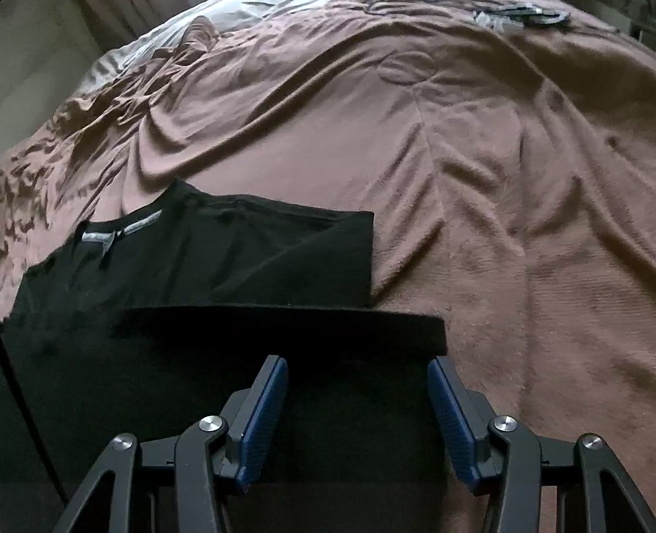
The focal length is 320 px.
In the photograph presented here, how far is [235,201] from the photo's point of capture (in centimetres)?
23.8

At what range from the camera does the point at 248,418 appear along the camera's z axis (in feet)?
0.276

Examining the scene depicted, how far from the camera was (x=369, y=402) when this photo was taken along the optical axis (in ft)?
0.446

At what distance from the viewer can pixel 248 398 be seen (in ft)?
0.310

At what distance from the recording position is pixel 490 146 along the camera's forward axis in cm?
20.8

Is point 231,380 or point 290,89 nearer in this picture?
point 231,380

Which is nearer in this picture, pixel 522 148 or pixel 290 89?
pixel 522 148

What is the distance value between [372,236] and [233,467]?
0.487ft

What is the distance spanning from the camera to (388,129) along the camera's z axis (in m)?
0.249

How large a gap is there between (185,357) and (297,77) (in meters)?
0.303

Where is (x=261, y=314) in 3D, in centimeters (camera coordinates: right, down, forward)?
(-3.0, 2.1, 14.5)

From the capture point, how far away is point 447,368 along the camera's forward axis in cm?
10.7

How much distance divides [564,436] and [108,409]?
0.254m

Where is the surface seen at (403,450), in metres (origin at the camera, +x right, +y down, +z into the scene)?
(0.031, 0.079, 0.121)

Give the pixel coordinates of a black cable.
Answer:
(1,348)

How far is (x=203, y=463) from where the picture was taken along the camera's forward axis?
63 mm

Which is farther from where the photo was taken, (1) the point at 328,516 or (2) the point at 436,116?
(2) the point at 436,116

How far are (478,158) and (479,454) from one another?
19.9 cm
